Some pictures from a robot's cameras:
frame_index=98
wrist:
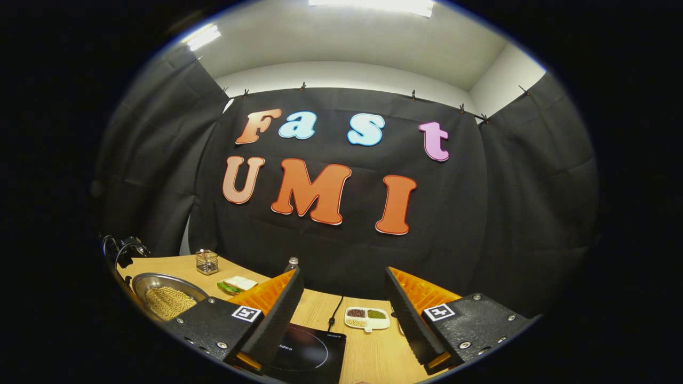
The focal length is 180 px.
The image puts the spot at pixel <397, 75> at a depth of 136.9 cm.
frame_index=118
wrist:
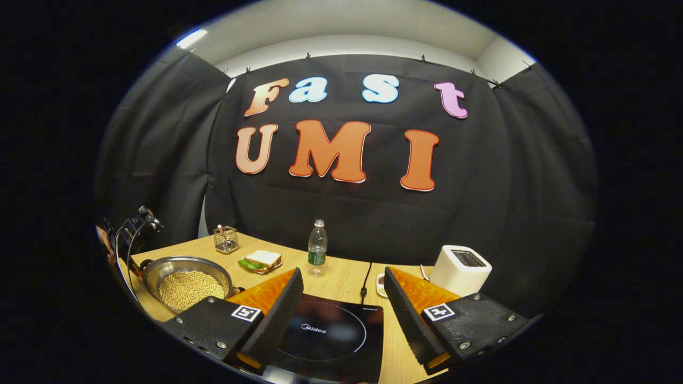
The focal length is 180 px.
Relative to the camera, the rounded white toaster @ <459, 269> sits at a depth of 30.5 cm.
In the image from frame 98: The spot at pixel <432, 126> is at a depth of 80.3 cm.
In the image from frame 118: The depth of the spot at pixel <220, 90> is 78.7 cm.
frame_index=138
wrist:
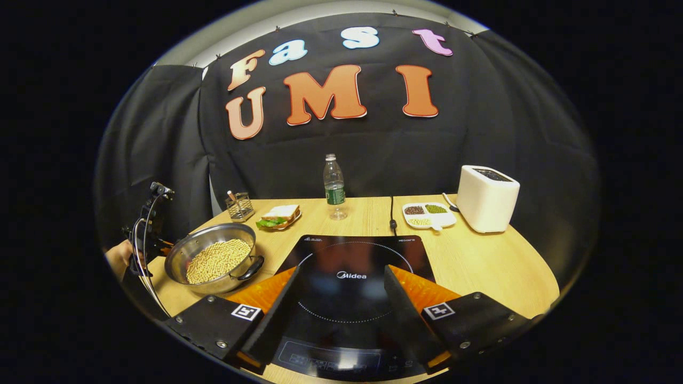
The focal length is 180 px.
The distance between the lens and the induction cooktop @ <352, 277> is 25.4 cm.
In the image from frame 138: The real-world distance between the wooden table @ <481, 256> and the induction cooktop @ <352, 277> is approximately 28.5 cm.
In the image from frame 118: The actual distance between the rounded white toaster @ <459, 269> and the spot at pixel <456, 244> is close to 42.3 cm.
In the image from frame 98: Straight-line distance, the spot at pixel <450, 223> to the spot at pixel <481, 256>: 32.7 cm.
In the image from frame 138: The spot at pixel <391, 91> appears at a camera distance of 55.6 cm.
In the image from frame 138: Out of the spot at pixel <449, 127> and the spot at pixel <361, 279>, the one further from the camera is the spot at pixel <449, 127>.
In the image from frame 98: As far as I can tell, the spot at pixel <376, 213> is 74.6 cm from the camera.
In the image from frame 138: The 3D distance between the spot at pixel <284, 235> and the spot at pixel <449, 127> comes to 79.7 cm.
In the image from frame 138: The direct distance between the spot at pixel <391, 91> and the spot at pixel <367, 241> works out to 64.6 cm.
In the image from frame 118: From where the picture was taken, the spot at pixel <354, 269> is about 59.9 cm away.
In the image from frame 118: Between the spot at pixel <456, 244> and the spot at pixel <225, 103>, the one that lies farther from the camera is the spot at pixel <225, 103>.
